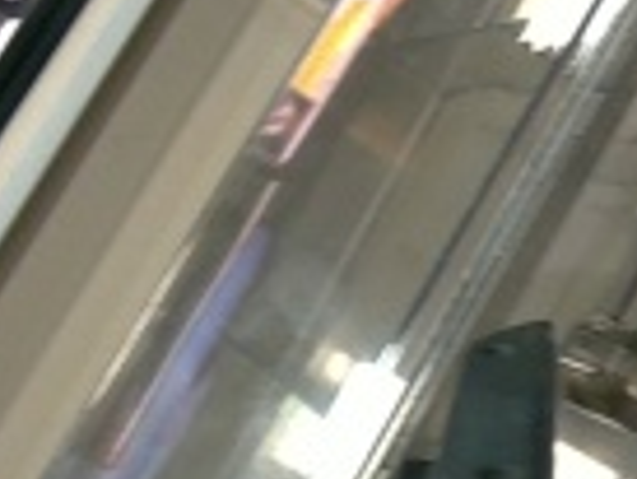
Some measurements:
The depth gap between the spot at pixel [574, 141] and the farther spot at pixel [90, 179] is 120.1 cm.
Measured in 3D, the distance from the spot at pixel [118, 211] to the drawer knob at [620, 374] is 126.0 cm.
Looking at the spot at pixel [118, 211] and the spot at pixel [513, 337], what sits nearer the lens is the spot at pixel [513, 337].
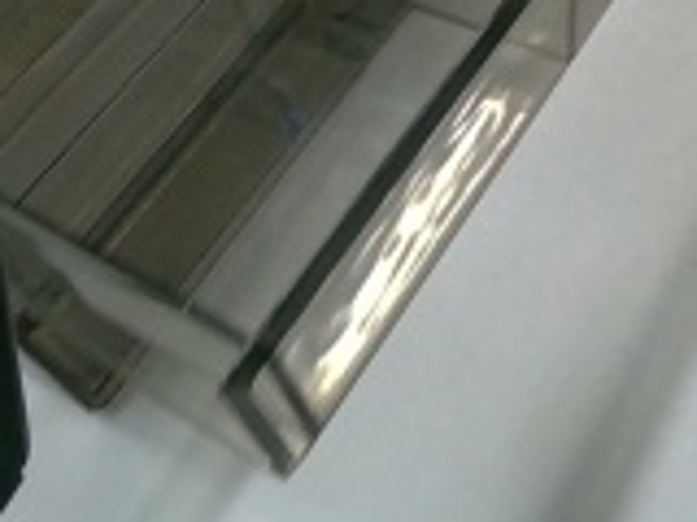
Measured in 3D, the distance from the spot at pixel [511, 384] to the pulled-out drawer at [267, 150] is 8.1 cm.
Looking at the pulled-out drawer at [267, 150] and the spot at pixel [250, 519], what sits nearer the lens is the spot at pixel [250, 519].
